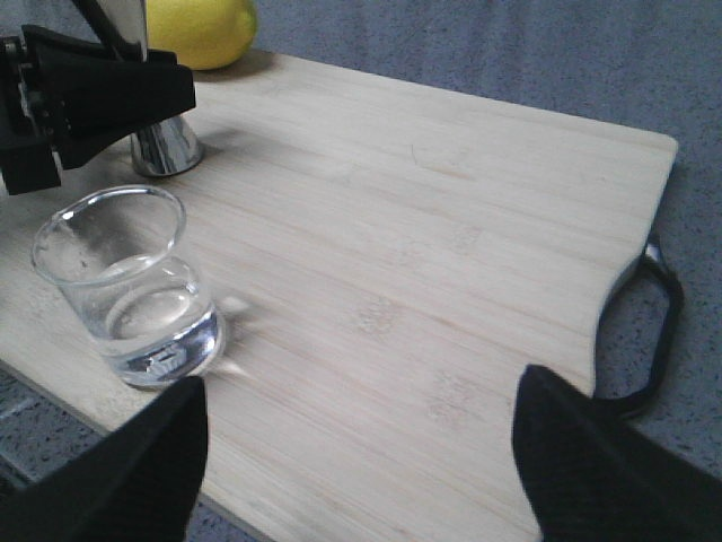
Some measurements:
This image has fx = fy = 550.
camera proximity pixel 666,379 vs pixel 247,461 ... Pixel 247,461
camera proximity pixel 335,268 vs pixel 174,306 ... Pixel 174,306
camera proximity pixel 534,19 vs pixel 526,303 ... Pixel 526,303
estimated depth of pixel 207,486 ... 0.181 meters
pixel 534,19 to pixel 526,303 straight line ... 0.348 meters
